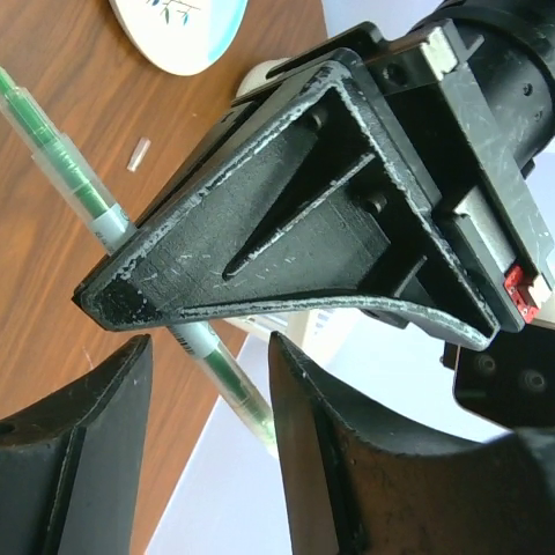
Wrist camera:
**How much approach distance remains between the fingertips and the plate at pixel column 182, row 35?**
36.0 centimetres

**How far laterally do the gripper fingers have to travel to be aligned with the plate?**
2.8 centimetres to the left

